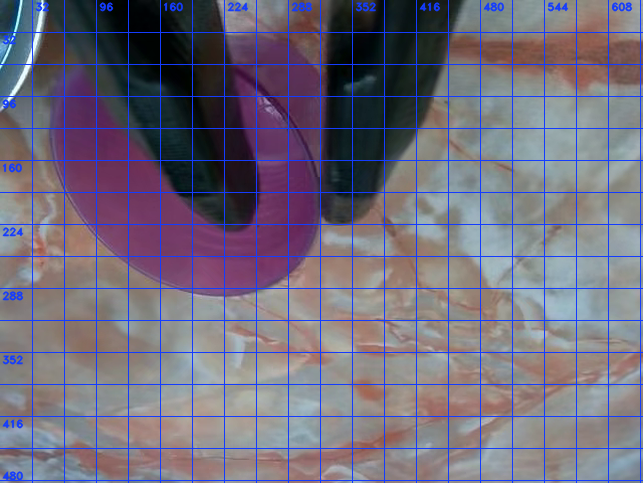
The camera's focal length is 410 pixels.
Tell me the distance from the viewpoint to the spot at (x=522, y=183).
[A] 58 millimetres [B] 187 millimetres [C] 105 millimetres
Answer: [B] 187 millimetres
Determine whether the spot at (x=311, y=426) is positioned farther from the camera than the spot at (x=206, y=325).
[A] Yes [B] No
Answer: [A] Yes
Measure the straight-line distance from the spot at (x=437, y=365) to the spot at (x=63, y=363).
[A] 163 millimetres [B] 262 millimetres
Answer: [B] 262 millimetres
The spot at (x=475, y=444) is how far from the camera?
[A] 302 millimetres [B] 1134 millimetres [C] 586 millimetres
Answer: [A] 302 millimetres
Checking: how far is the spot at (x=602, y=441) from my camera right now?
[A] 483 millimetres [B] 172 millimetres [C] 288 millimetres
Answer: [C] 288 millimetres
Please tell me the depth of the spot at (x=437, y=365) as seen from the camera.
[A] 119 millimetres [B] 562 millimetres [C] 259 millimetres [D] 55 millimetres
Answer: [C] 259 millimetres
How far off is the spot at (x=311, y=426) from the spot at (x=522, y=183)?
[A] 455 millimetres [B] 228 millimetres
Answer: [B] 228 millimetres
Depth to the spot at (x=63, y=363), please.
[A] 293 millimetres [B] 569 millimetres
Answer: [A] 293 millimetres
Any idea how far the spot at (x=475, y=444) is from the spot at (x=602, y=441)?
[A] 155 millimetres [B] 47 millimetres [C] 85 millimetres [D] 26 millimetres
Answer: [C] 85 millimetres
